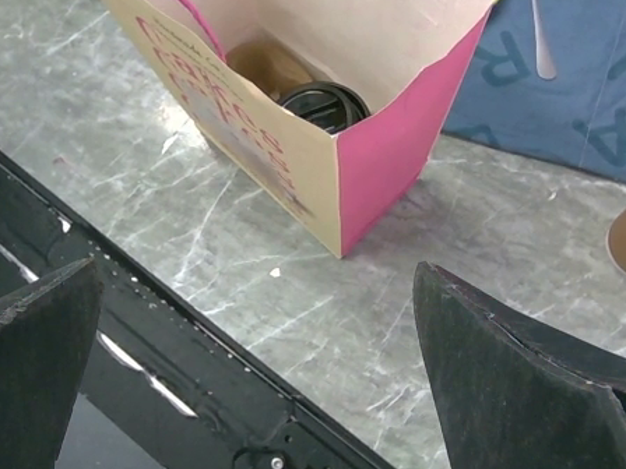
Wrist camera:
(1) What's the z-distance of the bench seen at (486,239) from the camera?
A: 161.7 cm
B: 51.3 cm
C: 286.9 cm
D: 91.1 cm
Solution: B
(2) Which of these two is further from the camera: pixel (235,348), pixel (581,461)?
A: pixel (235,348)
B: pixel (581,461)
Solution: A
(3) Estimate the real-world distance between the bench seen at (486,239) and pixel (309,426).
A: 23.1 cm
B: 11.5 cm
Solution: A
